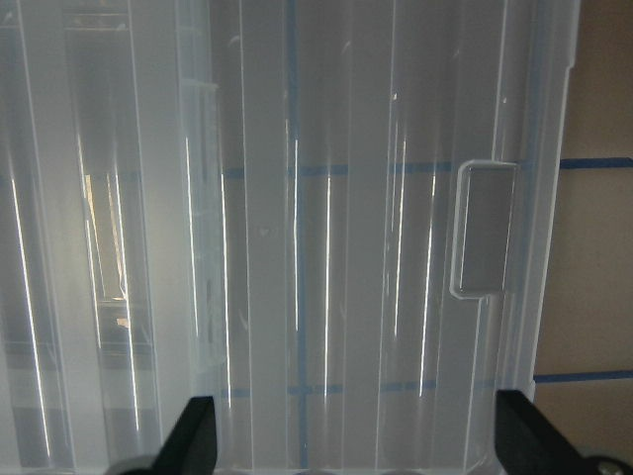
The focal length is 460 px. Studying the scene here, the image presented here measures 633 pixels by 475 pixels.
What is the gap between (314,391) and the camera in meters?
0.504

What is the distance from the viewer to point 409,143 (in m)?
0.450

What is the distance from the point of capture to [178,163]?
0.430 m

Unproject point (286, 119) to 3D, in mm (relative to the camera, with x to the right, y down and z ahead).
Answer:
(-31, -113, 439)

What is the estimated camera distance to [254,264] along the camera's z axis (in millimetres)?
468

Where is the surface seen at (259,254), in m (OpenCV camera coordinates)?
(-0.060, 0.017, 0.466)

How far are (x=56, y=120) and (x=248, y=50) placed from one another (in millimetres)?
185

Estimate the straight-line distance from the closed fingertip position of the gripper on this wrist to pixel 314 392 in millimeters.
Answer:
362

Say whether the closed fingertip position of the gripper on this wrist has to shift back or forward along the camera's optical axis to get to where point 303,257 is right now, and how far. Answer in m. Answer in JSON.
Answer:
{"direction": "forward", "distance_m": 0.309}

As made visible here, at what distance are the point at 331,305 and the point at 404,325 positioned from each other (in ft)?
0.266

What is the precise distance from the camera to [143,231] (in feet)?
1.431

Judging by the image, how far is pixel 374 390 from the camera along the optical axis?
50.7cm

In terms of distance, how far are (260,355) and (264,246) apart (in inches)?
4.71

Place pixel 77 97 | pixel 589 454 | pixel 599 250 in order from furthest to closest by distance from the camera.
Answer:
1. pixel 589 454
2. pixel 599 250
3. pixel 77 97

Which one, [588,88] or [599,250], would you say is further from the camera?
[599,250]

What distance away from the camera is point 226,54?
42.3cm

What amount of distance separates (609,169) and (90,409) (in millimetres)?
586

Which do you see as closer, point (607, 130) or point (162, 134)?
point (162, 134)

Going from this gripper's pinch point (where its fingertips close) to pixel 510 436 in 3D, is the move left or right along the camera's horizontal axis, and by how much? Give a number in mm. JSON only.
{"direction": "right", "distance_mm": 45}

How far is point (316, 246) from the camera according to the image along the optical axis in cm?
46.8

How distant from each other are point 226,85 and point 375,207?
0.184 m

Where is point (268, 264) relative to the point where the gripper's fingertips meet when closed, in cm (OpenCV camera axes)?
(-6.3, -3.0, 30.9)

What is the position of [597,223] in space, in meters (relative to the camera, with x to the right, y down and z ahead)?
(0.290, -0.015, 0.477)

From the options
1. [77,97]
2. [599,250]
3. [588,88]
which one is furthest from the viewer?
[599,250]

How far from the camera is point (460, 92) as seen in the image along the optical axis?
442mm

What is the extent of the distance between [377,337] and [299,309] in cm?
9.0
